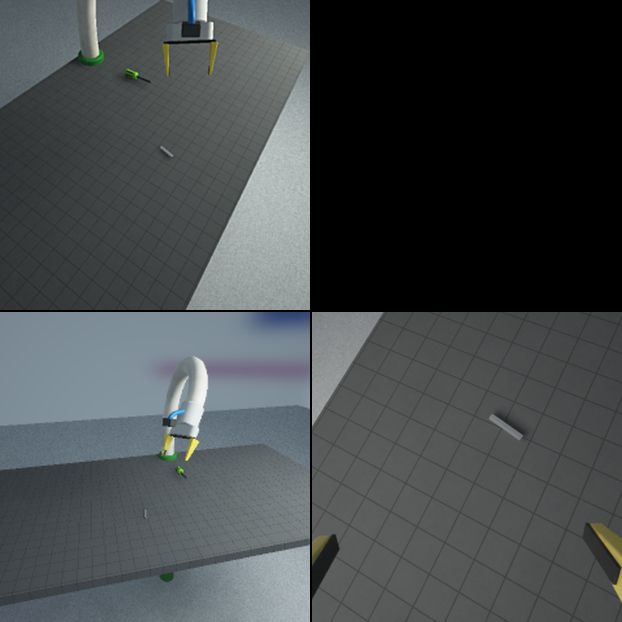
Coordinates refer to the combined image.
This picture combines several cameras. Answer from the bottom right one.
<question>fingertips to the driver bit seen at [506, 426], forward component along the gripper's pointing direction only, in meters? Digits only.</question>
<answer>0.192</answer>
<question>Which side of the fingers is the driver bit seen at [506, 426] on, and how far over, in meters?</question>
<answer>0.054 right</answer>
